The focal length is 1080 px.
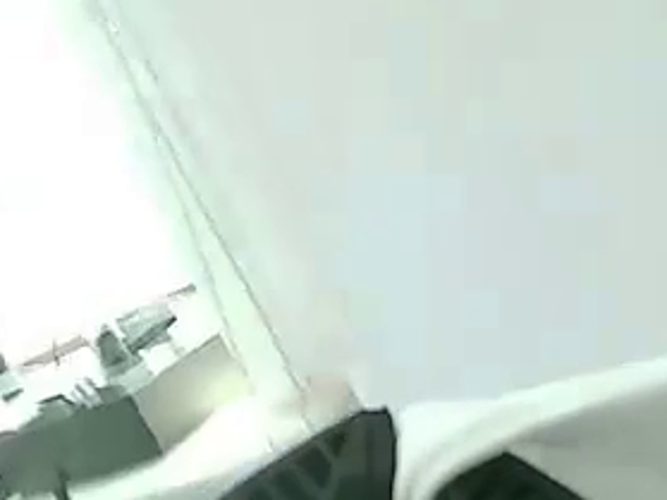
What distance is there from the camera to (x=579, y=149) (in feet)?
1.734

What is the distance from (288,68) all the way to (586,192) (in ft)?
0.569

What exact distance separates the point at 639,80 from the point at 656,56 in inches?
0.54

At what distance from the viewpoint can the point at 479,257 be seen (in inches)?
22.64

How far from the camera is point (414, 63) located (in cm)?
55.1

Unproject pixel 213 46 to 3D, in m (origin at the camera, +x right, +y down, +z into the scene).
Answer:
(-0.065, -0.111, 0.602)

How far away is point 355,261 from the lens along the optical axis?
612mm

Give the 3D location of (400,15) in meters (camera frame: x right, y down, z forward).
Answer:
(0.034, -0.118, 0.546)

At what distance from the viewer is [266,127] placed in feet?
1.987

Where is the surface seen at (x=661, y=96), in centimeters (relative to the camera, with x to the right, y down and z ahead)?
(15.4, -7.2, 50.1)

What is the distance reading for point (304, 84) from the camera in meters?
0.585

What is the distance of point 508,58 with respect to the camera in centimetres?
52.8

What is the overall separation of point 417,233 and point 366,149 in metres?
0.053

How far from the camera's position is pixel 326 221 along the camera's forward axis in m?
0.610

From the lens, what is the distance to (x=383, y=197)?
0.589m
